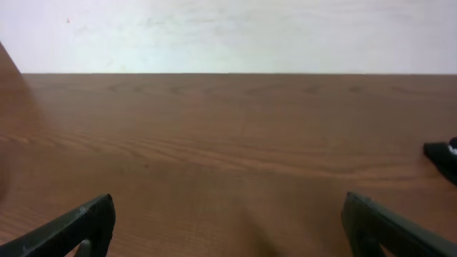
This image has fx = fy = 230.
**What is the forward (approach-axis) distance from the jaw tips to the black fabric at <438, 153>? Reply in plain English.**
200 mm.

**Looking at the gripper, is the black fabric at <438, 153> off to its left or its right? Reply in plain English.**
Confirmed: right.

